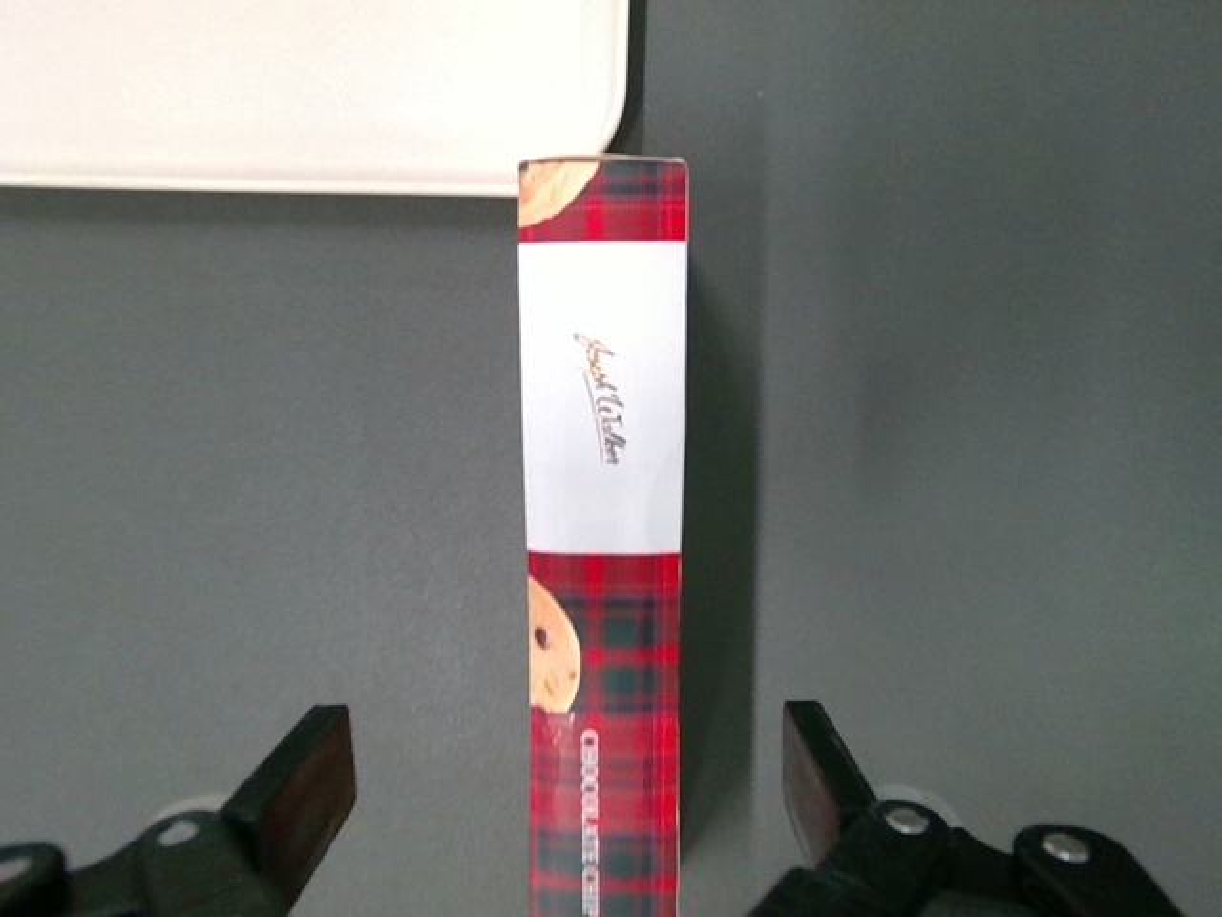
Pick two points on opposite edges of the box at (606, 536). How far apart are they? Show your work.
Actual size ≈ 3.7 cm
Opposite edges: (527, 536), (680, 536)
Size in pixels = 680 − 527 = 153 px
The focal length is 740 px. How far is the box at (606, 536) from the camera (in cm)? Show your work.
Depth = focal length × actual size / size in pixels = 740 × 3.7 / 153 = 17.9 cm
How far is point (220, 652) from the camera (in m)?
0.271
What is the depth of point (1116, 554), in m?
0.249
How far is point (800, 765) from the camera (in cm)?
13.0
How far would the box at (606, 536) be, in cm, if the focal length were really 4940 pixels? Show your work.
Depth = focal length × actual size / size in pixels = 4940 × 3.7 / 153 = 119.5 cm
